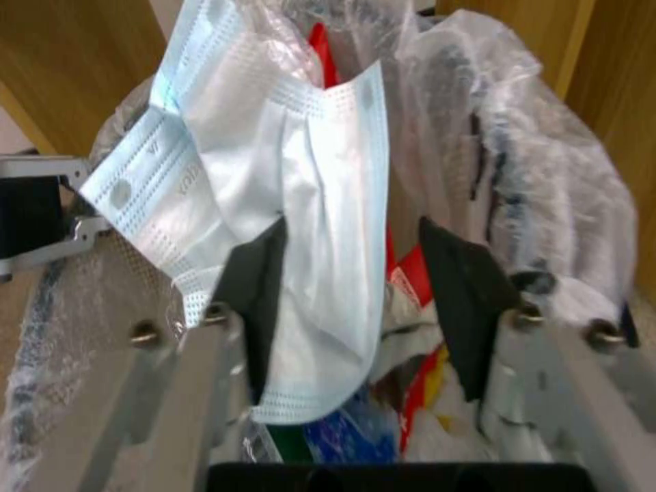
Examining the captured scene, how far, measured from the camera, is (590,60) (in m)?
0.385

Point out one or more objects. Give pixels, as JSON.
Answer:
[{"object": "face mask", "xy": [274, 171]}]

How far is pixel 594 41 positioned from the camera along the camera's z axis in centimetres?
37.4

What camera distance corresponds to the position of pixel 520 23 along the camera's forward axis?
473 mm
